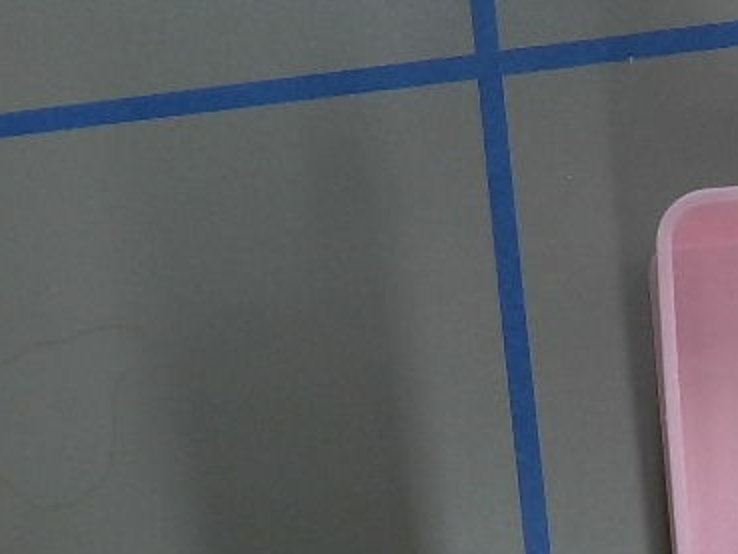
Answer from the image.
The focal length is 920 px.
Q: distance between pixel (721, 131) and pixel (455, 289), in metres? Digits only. 0.123
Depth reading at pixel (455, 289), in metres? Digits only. 0.372
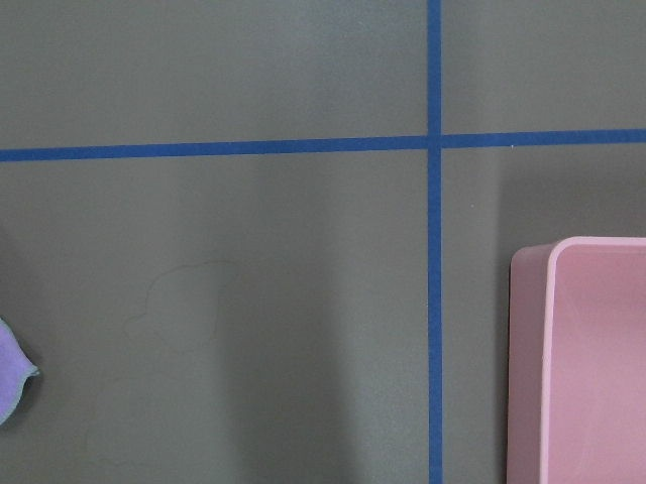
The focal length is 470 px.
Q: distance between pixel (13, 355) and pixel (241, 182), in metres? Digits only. 0.232
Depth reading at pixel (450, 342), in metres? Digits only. 0.353
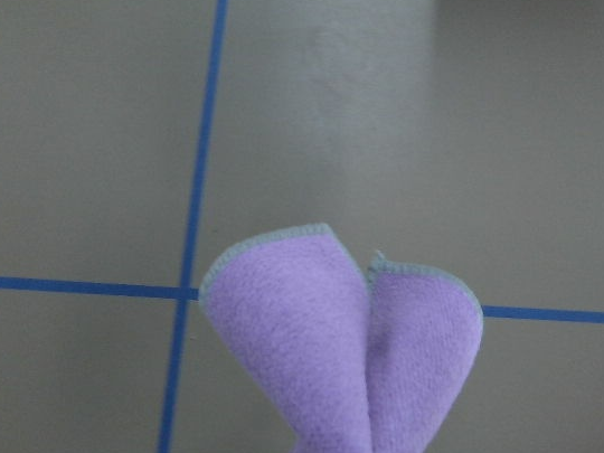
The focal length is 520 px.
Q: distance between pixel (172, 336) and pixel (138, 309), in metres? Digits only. 0.038
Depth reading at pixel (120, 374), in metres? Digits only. 0.434
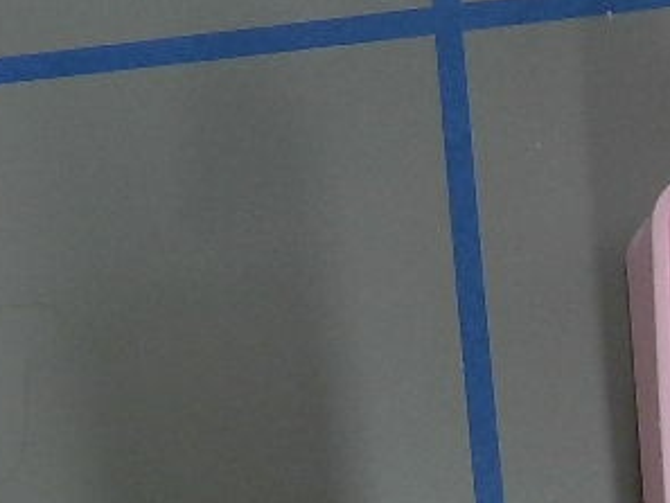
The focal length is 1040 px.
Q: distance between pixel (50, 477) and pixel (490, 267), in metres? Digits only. 0.181
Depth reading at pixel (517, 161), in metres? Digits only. 0.373
